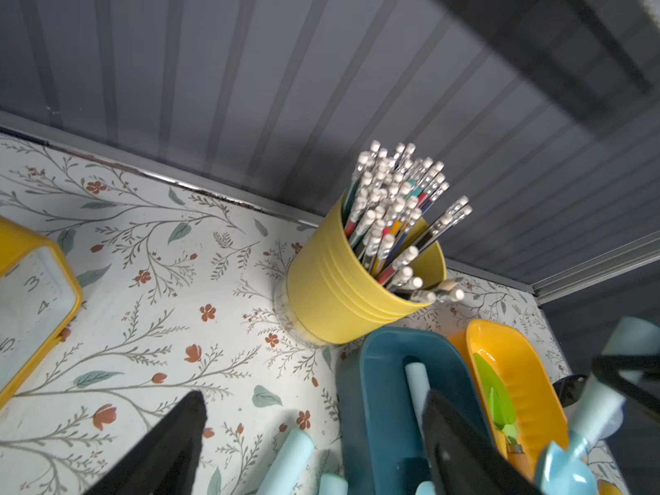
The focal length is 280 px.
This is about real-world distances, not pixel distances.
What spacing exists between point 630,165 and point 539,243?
0.191 m

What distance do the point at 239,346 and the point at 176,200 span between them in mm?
179

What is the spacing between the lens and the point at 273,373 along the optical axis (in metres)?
0.287

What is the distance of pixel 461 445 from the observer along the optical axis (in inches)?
2.86

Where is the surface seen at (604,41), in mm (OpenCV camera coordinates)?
(273, -193, 297)

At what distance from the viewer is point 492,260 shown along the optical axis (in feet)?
2.086

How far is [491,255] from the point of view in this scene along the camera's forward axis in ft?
2.027

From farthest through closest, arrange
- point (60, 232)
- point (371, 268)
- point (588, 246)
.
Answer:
point (588, 246), point (60, 232), point (371, 268)

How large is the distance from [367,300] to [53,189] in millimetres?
319

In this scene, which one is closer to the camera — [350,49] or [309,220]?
[350,49]

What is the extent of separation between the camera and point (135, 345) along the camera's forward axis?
0.235m

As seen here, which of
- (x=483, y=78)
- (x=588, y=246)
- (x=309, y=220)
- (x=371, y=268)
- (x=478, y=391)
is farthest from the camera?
(x=588, y=246)

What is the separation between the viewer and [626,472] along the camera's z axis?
568 mm

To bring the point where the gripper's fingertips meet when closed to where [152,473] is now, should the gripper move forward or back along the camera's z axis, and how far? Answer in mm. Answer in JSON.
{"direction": "back", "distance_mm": 33}

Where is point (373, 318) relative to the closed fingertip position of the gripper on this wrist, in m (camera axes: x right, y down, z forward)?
(0.042, 0.005, 0.140)

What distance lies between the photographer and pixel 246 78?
29.0cm

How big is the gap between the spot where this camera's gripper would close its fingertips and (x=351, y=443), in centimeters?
21.4

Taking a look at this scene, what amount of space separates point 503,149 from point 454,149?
6.7 cm

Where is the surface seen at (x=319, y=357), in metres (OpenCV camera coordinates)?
(-0.014, 0.120, 0.322)

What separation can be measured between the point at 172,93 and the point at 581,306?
891mm

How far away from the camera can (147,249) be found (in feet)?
0.911

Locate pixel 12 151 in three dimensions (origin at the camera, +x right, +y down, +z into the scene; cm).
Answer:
(-31.4, -8.9, 25.3)

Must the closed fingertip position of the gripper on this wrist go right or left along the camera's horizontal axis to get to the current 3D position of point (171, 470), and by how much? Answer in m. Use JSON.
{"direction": "left", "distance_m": 0.036}

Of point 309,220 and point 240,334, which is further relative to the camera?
point 309,220

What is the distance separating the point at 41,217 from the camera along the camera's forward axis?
240 millimetres

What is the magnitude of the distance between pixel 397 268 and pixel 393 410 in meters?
0.229
